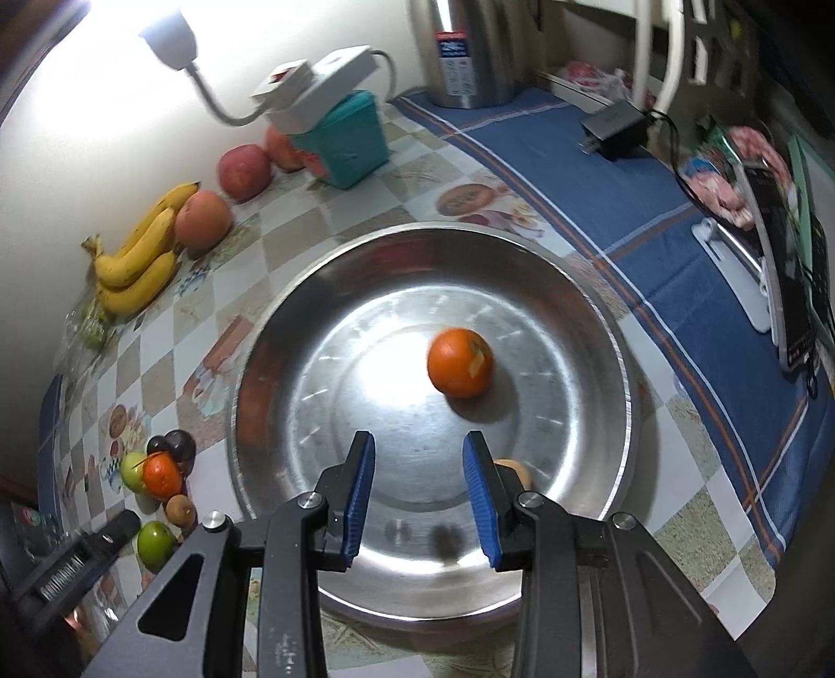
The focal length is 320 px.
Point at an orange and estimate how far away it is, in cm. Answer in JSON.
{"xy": [459, 361], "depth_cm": 16.5}
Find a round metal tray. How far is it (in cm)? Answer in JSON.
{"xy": [337, 356], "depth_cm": 21.0}
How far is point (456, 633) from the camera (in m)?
0.128
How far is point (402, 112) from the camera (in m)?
0.340
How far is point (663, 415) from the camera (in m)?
0.148
